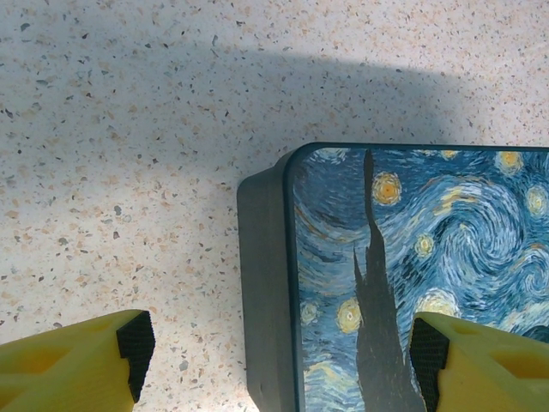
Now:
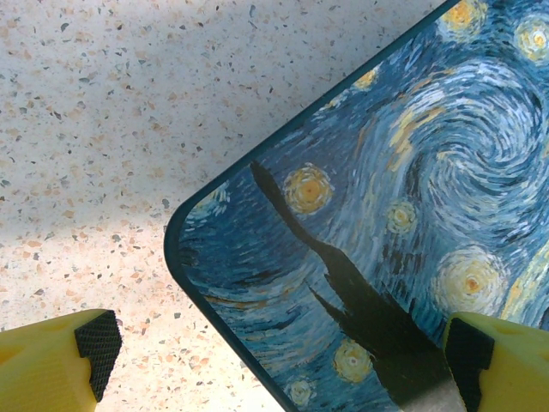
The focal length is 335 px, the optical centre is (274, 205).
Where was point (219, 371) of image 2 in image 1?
[158, 374]
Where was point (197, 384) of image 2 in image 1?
hidden
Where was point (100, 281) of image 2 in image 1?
[42, 283]
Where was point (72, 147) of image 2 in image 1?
[23, 147]
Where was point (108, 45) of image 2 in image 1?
[71, 51]
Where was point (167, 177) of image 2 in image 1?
[121, 185]
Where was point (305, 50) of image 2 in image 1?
[260, 82]
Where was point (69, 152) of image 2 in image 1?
[19, 152]
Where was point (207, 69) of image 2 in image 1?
[168, 88]
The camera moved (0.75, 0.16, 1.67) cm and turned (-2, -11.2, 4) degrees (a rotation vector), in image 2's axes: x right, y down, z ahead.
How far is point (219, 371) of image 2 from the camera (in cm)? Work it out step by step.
In image 1: (158, 374)
Lens distortion: small
With the camera's turn undone = (158, 374) rotated by (2, 11.2, -4) degrees = (240, 358)
Shift in x = 240 - 219 = 21 px
Pixels from centre = 240 - 274 = -34 px
Depth = (focal length · move right - pixels from centre · move ahead) / shift = (335 · 0.75 - (-34) · 1.67) / 21 = (251.25 - (-56.78)) / 21 = 308.03 / 21 = 14.7 cm
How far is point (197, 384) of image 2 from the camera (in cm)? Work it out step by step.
In image 1: hidden, so can't triangulate
Depth ≈ 15.4 cm
